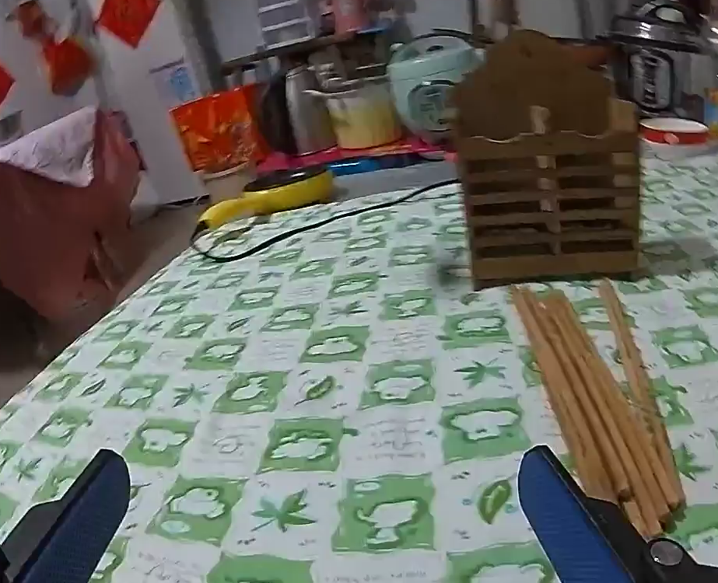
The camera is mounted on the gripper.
point (145, 103) camera range ... 230 centimetres.
est. distance point (145, 103) to point (316, 16) ... 106 centimetres.
distance from point (278, 154) to point (152, 123) ... 168 centimetres.
point (614, 74) → point (5, 21) length ... 298 centimetres.
which farther point (152, 123) vs point (614, 74) ... Point (152, 123).
point (278, 154) depth value ... 113 centimetres.
